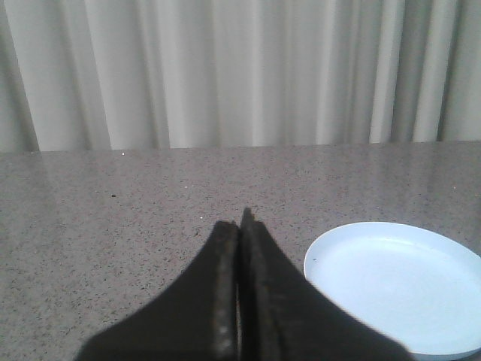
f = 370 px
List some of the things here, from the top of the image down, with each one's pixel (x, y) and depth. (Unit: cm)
1. white curtain: [75, 74], 76.4 cm
2. white plate: [418, 288], 37.3 cm

